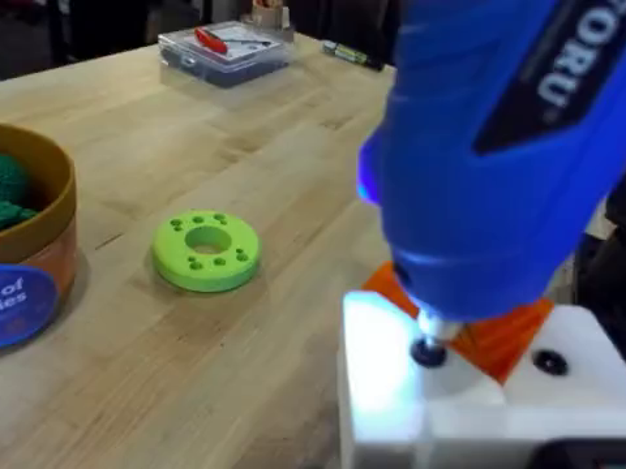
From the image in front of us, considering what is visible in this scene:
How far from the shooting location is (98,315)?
33.6 centimetres

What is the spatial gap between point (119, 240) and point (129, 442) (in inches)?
7.31

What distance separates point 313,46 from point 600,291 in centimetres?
74.4

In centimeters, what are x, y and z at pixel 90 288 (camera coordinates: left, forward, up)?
(16.5, 35.6, -4.0)

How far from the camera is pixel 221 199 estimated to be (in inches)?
18.99

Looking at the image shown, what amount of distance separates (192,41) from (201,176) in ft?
1.083

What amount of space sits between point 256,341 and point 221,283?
0.056 meters

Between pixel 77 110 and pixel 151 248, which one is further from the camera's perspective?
pixel 77 110

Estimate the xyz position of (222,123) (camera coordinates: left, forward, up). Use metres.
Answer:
(0.117, 0.619, 0.145)

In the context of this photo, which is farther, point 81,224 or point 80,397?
point 81,224

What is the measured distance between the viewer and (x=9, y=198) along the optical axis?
1.031 ft

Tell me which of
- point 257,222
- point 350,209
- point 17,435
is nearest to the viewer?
point 17,435

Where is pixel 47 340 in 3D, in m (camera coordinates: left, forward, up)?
(0.173, 0.313, -0.069)

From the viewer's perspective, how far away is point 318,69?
85.8 centimetres

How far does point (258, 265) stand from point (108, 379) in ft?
0.506

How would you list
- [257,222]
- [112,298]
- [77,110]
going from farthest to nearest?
[77,110], [257,222], [112,298]

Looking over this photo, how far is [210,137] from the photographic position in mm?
581

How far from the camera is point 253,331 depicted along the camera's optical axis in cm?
35.3

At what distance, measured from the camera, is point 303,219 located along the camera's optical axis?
1.584 feet

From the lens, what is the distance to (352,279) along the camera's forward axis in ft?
1.386

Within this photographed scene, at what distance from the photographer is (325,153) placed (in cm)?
60.9

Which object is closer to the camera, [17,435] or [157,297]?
[17,435]

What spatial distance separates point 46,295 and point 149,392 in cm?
8.7
